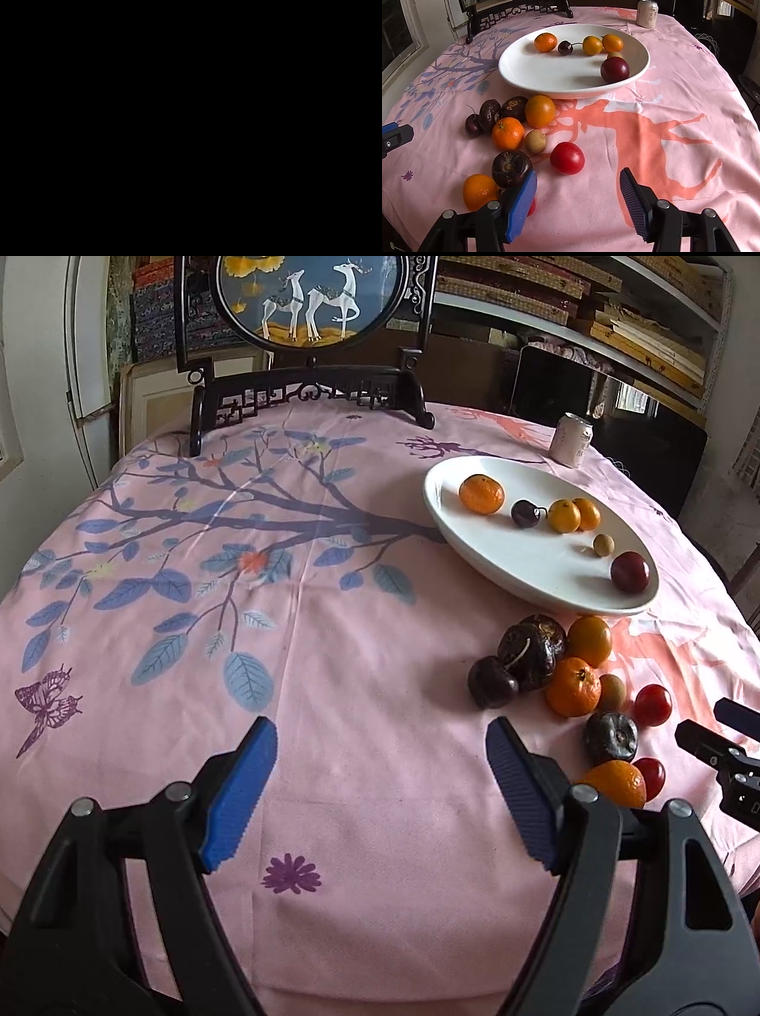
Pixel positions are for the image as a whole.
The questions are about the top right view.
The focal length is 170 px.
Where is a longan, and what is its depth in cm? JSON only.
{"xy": [535, 141], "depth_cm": 16.8}
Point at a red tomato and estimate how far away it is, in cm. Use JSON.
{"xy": [567, 157], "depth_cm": 15.0}
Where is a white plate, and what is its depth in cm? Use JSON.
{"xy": [526, 75], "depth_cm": 26.1}
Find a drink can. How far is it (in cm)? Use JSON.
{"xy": [647, 13], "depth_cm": 38.9}
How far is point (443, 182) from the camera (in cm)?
15.2
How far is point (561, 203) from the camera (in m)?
0.146
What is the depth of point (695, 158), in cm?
16.0
